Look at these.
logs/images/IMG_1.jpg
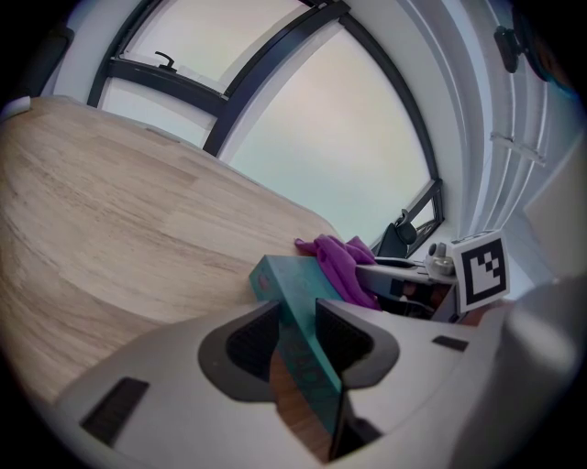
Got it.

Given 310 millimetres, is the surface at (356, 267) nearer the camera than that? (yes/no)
yes
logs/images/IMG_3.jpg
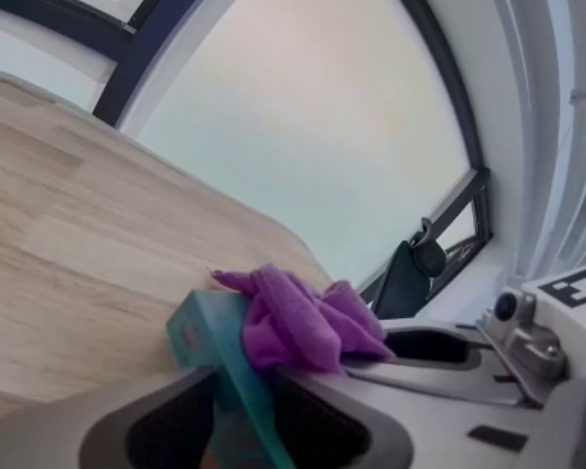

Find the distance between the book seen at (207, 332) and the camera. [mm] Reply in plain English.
I'd estimate 105 millimetres.
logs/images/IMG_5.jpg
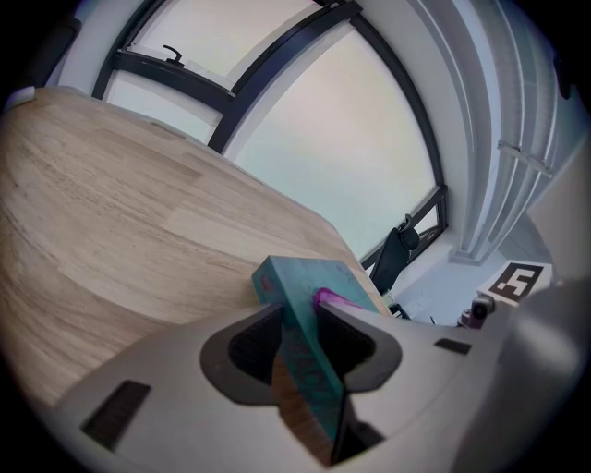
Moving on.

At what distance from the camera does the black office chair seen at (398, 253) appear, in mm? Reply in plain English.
787 millimetres from the camera.
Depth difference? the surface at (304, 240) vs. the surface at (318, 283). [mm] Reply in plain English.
The gap is 150 millimetres.
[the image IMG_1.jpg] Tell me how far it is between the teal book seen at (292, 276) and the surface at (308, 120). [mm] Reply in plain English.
They're about 816 millimetres apart.
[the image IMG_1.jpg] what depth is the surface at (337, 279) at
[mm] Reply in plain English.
About 154 millimetres.
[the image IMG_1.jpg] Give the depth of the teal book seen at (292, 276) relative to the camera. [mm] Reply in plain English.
Roughly 134 millimetres.
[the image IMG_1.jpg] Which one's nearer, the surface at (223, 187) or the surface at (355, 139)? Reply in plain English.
The surface at (223, 187), I think.
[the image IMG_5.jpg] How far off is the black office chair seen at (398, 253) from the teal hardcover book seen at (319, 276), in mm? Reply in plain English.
It's about 906 millimetres.
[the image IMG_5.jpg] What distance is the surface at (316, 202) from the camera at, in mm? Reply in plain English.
Somewhere near 925 millimetres.
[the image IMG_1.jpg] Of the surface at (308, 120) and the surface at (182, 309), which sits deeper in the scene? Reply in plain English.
The surface at (308, 120) is further.
